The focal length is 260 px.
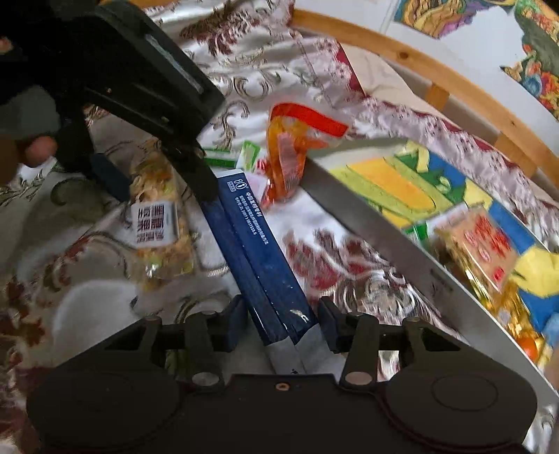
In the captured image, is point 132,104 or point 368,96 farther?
point 368,96

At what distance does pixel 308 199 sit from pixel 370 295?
12.0 cm

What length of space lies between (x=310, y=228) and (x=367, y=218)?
0.164 ft

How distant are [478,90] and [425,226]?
0.46 m

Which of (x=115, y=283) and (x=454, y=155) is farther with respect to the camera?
(x=454, y=155)

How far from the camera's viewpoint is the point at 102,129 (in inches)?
7.49

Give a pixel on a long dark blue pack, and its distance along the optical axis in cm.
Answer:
(266,251), 15.8 cm

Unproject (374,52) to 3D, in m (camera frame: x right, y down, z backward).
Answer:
(0.217, -0.448, -0.475)

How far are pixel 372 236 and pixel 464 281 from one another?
3.53 inches

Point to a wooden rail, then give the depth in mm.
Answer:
(402, 59), 449 mm

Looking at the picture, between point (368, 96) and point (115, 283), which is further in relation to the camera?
point (368, 96)

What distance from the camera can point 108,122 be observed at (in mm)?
195

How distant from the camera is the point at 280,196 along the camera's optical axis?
0.24 metres

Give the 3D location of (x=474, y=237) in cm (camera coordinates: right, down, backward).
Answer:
(17.5, -0.4, -19.3)

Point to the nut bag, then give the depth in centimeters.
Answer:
[157, 224], 15.4 centimeters

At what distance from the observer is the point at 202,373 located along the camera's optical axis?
0.06 m

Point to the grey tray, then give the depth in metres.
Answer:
(367, 217), 0.216 metres

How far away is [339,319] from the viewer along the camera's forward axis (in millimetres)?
103

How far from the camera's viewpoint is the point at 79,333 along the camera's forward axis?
0.11 m

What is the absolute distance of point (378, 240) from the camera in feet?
0.70

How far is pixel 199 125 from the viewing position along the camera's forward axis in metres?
0.10
